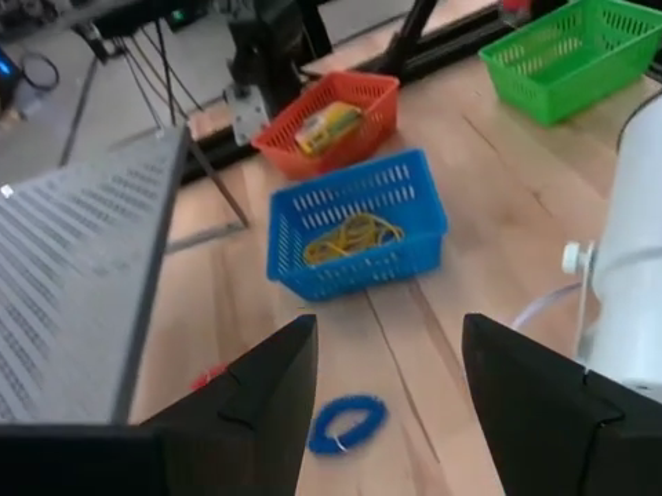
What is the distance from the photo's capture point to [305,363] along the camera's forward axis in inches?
3.39

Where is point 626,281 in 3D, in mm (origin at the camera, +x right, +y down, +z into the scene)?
(127, 14, 184)

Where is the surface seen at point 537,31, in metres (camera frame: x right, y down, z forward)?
(0.233, -0.245, 0.491)

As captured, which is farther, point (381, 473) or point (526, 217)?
point (526, 217)

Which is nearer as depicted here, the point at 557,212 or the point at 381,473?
the point at 381,473

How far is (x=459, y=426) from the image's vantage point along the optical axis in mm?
297

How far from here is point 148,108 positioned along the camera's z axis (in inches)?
117.86

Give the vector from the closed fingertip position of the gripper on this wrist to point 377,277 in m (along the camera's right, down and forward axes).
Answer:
(0.025, 0.005, 0.274)

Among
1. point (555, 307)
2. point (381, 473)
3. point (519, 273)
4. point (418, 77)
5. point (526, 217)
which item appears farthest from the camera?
point (418, 77)

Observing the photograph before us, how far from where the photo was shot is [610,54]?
1.344ft

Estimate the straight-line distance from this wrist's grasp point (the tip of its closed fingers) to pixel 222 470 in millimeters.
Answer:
67

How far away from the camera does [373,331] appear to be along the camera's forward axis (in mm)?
369

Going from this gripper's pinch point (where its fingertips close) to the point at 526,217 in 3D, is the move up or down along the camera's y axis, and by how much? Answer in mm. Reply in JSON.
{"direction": "up", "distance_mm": 48}

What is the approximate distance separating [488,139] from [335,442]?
0.341 metres

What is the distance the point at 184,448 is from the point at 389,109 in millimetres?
504

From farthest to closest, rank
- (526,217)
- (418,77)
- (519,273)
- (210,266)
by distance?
(418,77), (210,266), (526,217), (519,273)

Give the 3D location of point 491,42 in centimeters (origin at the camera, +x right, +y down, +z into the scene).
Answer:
(21.4, -27.4, 58.2)

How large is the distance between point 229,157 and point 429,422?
432mm

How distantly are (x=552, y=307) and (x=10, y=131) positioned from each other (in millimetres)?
4316

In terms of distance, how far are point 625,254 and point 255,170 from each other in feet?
1.527

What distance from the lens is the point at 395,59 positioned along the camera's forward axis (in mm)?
566

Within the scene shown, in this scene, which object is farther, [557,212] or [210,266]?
[210,266]

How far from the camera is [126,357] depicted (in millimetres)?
255

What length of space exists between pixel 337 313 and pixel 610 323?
238 mm

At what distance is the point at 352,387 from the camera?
1.126 ft

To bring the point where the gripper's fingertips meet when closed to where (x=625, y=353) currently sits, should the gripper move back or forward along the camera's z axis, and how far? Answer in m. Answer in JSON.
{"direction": "forward", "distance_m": 0.059}

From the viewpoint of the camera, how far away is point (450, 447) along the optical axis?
29.1 centimetres
